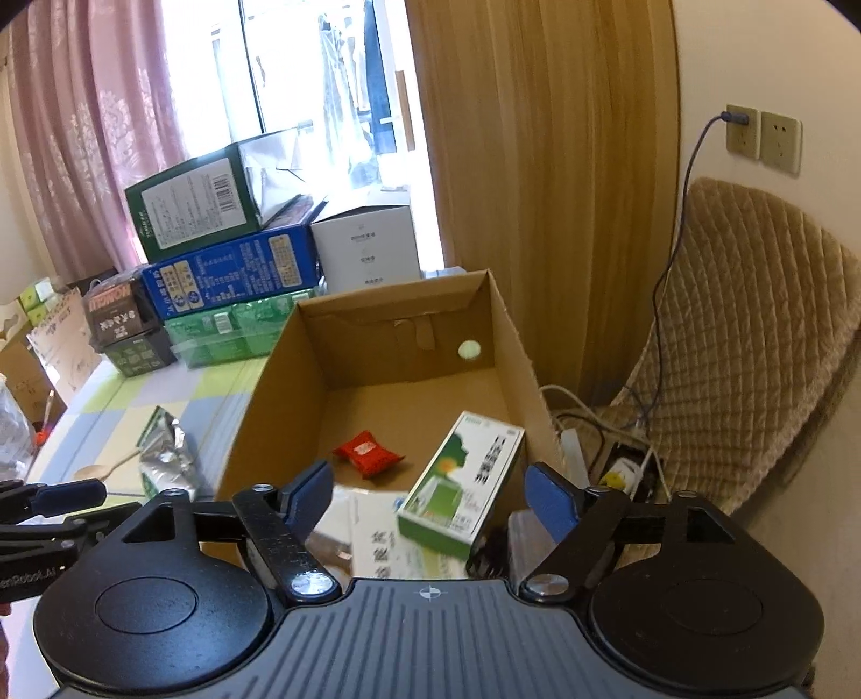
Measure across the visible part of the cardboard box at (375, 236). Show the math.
Actual size ~ 12.7 cm
Endpoints: (316, 246), (413, 230)
Size in the image = sqrt((413 - 316)**2 + (246 - 230)**2) = 98 px
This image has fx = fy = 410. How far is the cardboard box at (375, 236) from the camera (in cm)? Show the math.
Distance = focal length * actual size / size in the image = 410 * 12.7 / 98 = 53.1 cm
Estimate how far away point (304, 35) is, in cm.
133.0
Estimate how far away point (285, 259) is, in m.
0.49
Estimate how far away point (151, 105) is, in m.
1.00
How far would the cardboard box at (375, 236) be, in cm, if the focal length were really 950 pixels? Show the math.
Distance = focal length * actual size / size in the image = 950 * 12.7 / 98 = 123.1 cm
